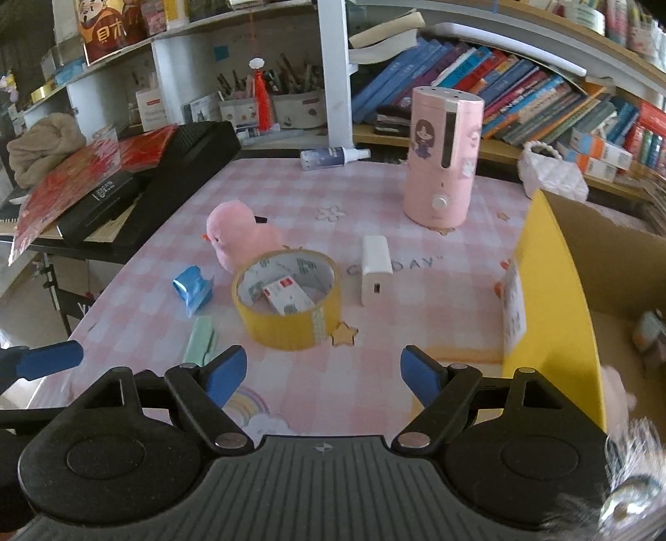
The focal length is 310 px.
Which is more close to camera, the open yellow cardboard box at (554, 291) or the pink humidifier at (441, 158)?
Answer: open yellow cardboard box
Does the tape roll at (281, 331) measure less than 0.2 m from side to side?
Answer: Yep.
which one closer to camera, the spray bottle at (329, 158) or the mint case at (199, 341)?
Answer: mint case
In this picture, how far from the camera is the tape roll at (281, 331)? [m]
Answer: 0.236
